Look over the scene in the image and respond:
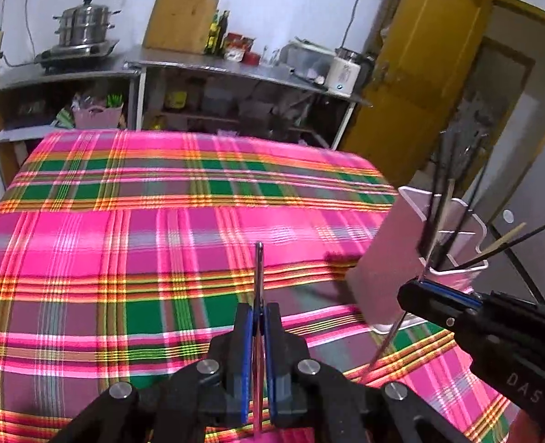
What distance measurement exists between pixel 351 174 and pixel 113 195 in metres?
0.481

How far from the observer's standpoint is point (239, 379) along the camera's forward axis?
0.239 ft

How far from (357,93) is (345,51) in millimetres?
286

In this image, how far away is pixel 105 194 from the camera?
332 mm

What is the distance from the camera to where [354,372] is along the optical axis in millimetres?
247

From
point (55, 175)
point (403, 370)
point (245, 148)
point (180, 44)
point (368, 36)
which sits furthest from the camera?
point (368, 36)

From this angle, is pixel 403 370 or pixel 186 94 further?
pixel 186 94

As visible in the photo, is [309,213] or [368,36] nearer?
[309,213]

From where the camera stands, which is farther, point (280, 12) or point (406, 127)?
point (406, 127)

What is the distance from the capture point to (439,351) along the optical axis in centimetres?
29.3

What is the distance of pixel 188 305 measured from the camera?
25.5cm

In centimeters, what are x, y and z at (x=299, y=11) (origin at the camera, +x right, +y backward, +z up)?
(16.8, -127.6, 120.4)

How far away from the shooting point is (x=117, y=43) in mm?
1087

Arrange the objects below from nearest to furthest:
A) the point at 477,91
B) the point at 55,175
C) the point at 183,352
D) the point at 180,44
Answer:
the point at 183,352, the point at 55,175, the point at 180,44, the point at 477,91

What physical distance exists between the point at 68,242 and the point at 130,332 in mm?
136

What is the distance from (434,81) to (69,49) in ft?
6.506

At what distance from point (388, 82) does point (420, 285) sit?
5.185 ft

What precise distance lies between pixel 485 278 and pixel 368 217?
3.097ft

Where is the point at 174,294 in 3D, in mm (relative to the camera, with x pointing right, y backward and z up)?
(-97, -260, -71)

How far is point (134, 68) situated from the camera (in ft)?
2.894

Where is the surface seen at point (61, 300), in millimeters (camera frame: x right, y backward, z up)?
(-202, -205, -73)

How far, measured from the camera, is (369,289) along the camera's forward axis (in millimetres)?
311

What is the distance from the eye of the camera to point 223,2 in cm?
112.9
